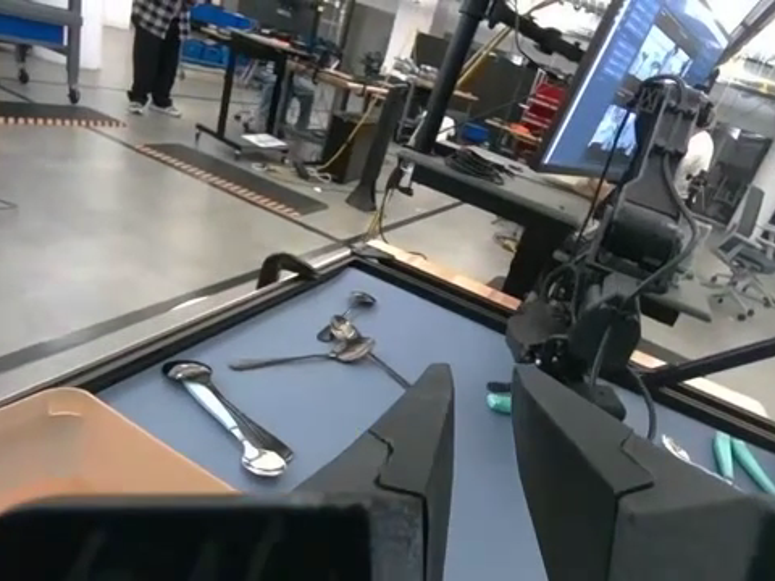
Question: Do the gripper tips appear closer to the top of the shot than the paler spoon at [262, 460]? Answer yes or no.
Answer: Yes.

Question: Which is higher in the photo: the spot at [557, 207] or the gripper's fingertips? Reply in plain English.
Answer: The spot at [557, 207] is higher in the photo.

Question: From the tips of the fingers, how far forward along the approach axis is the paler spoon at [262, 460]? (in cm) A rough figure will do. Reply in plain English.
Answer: The forward distance from the fingertips along the approach axis to the paler spoon at [262, 460] is 26 cm.

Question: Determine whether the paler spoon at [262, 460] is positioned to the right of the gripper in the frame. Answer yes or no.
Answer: no

